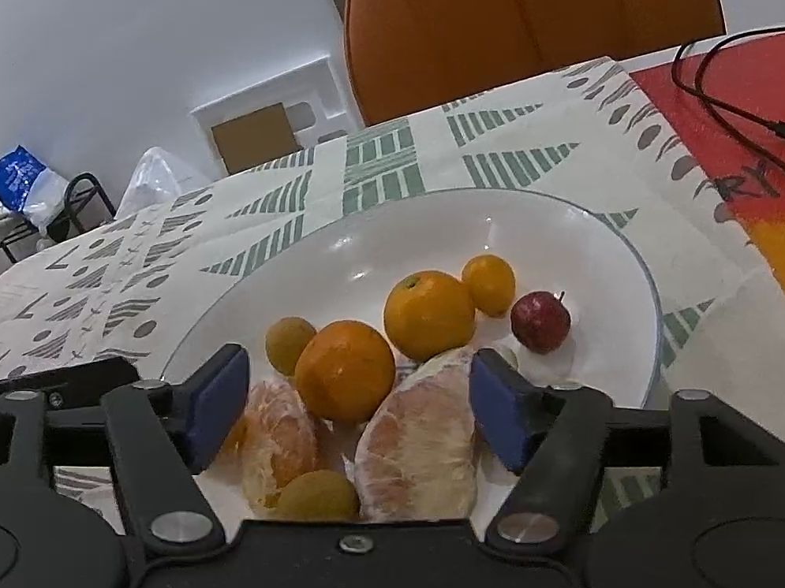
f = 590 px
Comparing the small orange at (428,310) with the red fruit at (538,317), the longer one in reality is the small orange.
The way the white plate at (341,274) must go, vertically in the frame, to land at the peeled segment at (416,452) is down.
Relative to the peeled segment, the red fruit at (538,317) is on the right in the image.
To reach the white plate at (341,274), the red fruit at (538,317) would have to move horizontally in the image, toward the left.
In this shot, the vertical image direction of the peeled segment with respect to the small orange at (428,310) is down.
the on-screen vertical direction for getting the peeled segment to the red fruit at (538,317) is up
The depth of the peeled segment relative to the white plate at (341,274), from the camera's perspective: closer.
